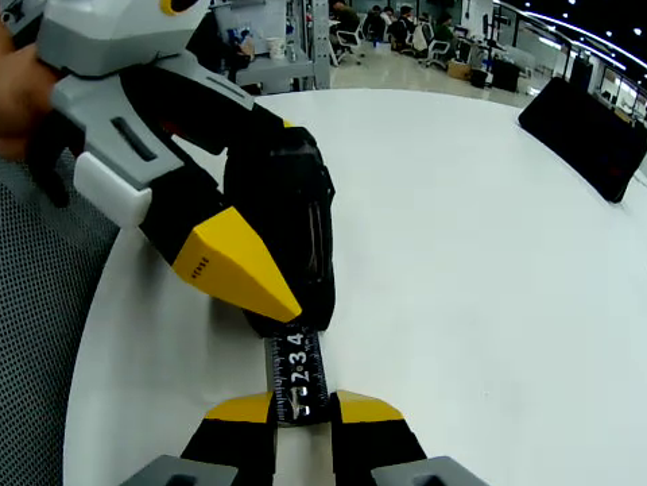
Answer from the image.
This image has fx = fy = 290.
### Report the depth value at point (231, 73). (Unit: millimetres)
It's 797 millimetres away.

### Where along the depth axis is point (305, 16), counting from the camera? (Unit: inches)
Point (305, 16) sits about 43.2 inches away.

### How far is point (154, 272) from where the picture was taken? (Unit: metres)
About 0.174 metres.

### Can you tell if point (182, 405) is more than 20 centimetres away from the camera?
No

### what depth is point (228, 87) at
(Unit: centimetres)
14.7 centimetres or so.

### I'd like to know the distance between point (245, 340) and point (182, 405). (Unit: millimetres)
That's roughly 50 millimetres.

